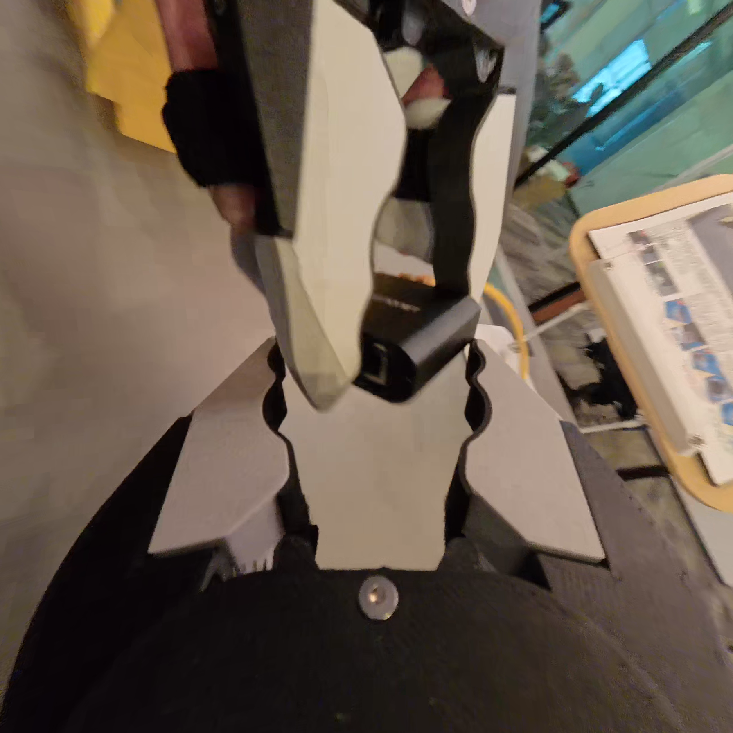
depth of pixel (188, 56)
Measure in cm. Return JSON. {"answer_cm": 7.1}
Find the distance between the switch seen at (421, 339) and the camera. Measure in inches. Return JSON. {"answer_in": 3.8}
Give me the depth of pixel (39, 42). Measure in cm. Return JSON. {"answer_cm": 23.5}
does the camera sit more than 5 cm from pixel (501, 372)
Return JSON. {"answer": true}
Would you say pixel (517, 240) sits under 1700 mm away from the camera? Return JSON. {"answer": false}
